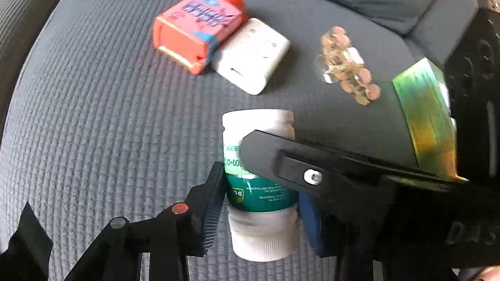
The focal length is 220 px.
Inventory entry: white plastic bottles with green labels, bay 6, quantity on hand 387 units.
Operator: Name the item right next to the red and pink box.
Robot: The small white block
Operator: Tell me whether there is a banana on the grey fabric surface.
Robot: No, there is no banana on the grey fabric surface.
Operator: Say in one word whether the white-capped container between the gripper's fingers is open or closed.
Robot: Closed
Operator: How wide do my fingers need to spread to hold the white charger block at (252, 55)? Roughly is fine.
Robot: 4 centimeters
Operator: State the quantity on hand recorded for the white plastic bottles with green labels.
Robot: The recorded quantity on hand is 387 units.
